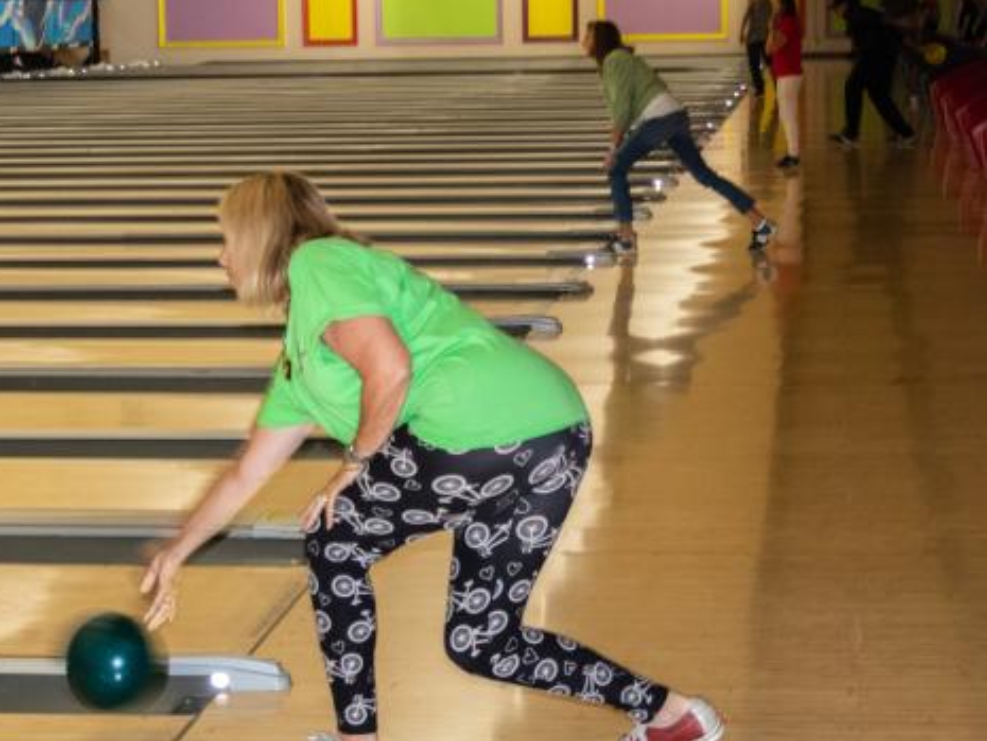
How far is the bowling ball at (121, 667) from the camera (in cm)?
353.5
